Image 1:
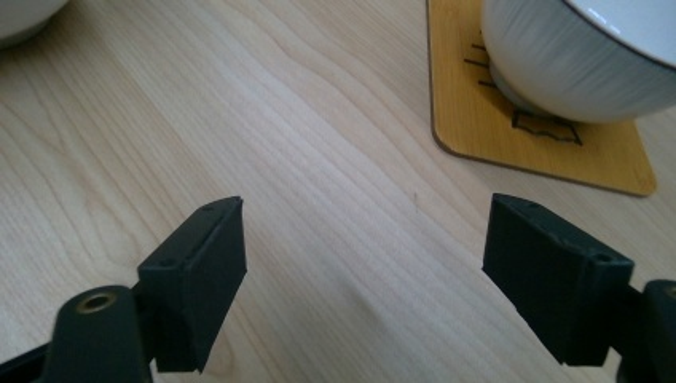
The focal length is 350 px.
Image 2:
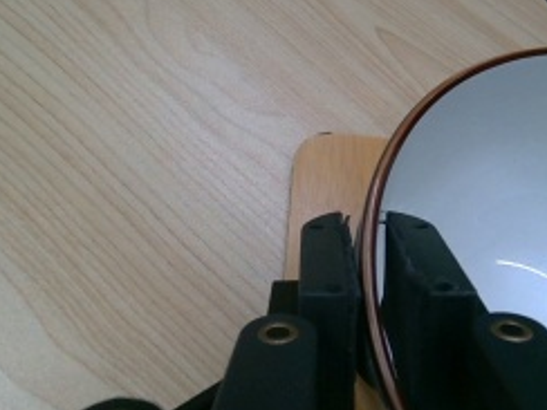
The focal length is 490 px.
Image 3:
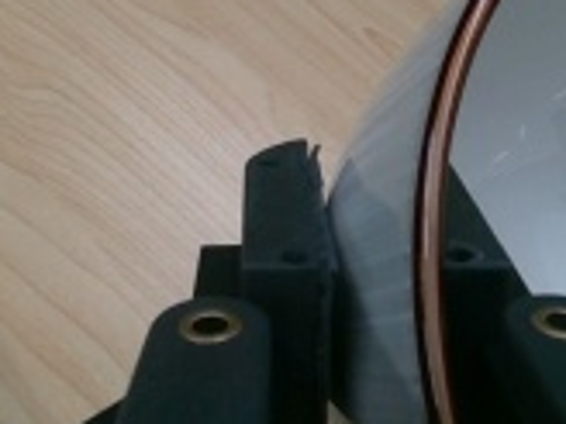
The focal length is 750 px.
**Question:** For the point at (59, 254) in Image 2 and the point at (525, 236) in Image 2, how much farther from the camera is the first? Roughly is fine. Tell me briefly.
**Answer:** About 3 centimetres.

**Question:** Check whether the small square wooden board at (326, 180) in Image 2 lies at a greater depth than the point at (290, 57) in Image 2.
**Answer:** no

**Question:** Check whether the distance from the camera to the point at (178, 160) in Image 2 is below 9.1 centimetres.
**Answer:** no

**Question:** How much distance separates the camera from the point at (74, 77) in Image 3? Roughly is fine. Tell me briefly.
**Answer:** Roughly 30 centimetres from the viewpoint.

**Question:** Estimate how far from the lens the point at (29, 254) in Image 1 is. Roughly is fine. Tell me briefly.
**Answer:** Depth: 12 centimetres.

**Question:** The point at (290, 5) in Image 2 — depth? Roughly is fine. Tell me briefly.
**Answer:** Maybe 20 centimetres.

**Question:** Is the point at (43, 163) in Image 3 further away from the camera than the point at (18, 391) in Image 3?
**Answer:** yes

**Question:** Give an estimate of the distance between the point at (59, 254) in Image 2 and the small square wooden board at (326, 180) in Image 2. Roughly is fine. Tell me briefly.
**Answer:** I'd say 9 centimetres.

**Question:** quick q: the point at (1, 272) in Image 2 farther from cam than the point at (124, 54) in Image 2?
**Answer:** no

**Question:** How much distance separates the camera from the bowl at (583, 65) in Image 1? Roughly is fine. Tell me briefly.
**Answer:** Approximately 14 centimetres.

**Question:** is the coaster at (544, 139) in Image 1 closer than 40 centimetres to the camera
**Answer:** yes

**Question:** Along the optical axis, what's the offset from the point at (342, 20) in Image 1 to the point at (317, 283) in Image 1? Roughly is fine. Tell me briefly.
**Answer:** I'd say -6 centimetres.

